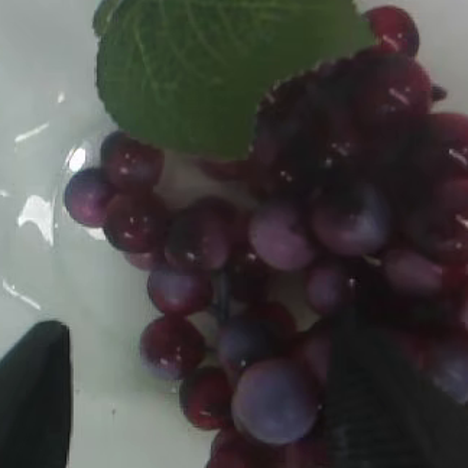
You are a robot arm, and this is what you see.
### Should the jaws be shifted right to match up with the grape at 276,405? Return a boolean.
True

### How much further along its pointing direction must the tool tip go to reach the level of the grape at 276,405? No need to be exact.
3 cm

